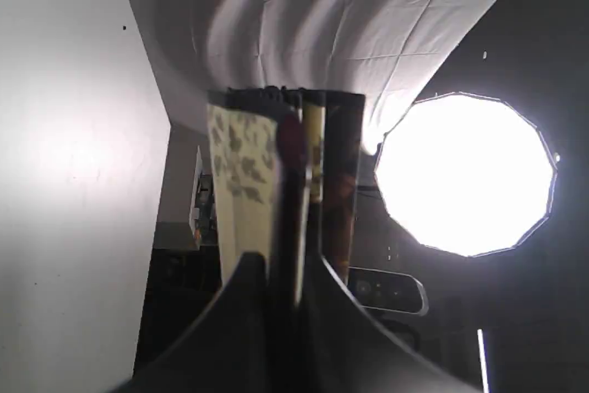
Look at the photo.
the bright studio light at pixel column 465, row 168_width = 1.16 metres
